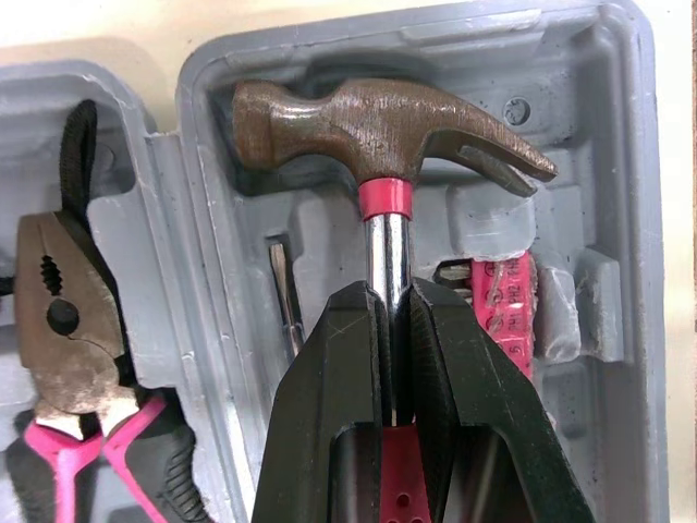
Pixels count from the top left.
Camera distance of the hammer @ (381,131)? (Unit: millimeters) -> 99
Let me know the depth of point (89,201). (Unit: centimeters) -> 11.1
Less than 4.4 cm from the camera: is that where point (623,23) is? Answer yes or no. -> No
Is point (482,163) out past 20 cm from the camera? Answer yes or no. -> No
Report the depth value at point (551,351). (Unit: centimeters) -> 12.3
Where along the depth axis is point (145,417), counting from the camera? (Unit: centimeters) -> 11.6
